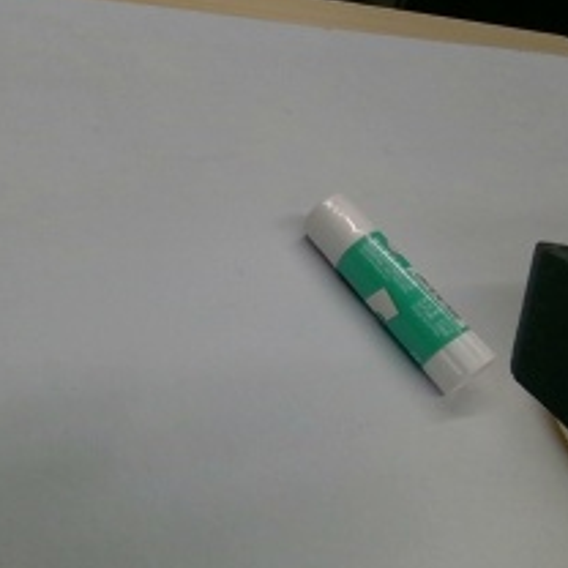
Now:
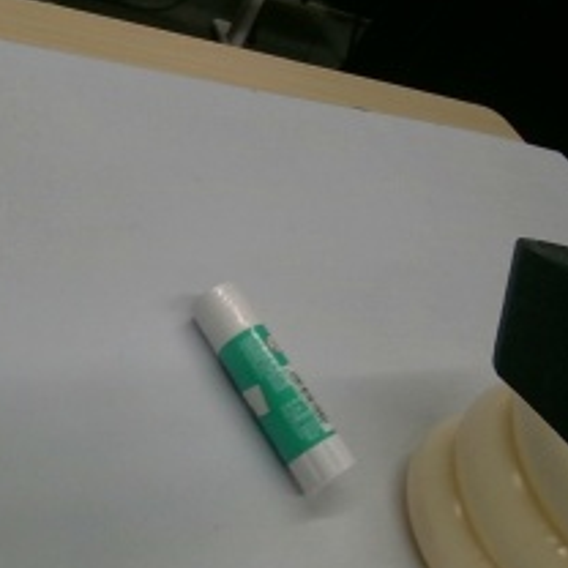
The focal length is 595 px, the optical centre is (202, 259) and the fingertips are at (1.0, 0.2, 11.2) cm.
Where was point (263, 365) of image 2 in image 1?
[387, 267]
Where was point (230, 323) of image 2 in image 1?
[345, 234]
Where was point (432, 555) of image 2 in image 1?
out of view
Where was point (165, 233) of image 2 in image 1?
[263, 159]
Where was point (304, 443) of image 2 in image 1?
[440, 340]
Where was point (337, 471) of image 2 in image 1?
[478, 365]
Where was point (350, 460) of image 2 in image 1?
[490, 353]
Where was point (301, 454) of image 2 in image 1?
[437, 352]
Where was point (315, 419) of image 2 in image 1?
[448, 316]
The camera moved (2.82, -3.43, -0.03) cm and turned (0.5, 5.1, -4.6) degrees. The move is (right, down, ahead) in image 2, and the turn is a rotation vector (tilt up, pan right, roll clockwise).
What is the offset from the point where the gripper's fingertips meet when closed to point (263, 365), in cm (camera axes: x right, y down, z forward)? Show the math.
In image 1: (387, 267)
Lens distortion: small
Without the rotation = (387, 267) rotated by (-0.5, -5.1, 4.6) degrees = (329, 284)
Disparity in y = 284 - 365 = -81 px
Pixels from centre = 284 - 259 = 25 px
Depth = (focal length * move down - pixels from centre * move ahead) / disparity = (595 * (-3.43) - 25 * (-0.03)) / (-81) = (-2040.85 - (-0.75)) / (-81) = -2040.1 / (-81) = 25.2 cm
Right of the camera = (x - centre x) * depth / focal length = (263 - 202) * 25.2 / 595 = 2.6 cm
Down from the camera = (y - centre y) * depth / focal length = (365 - 259) * 25.2 / 595 = 4.5 cm
Offset = (right, down, depth) - fingertips = (2.6, 4.5, 25.2) - (1.0, 0.2, 11.2) = (1.6, 4.3, 14.0) cm
If I closed now, would that point be between the fingertips? no
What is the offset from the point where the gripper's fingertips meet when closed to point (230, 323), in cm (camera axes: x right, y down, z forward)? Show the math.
In image 1: (345, 234)
Lens distortion: small
Without the rotation = (345, 234) rotated by (-0.5, -5.1, 4.6) degrees = (291, 249)
Disparity in y = 249 - 323 = -74 px
Pixels from centre = 249 - 259 = -10 px
Depth = (focal length * move down - pixels from centre * move ahead) / disparity = (595 * (-3.43) - (-10) * (-0.03)) / (-74) = (-2040.85 - 0.3) / (-74) = -2041.15 / (-74) = 27.6 cm
Right of the camera = (x - centre x) * depth / focal length = (230 - 202) * 27.6 / 595 = 1.3 cm
Down from the camera = (y - centre y) * depth / focal length = (323 - 259) * 27.6 / 595 = 3.0 cm
Offset = (right, down, depth) - fingertips = (1.3, 3.0, 27.6) - (1.0, 0.2, 11.2) = (0.3, 2.8, 16.4) cm
If I closed now, would that point be between the fingertips? no
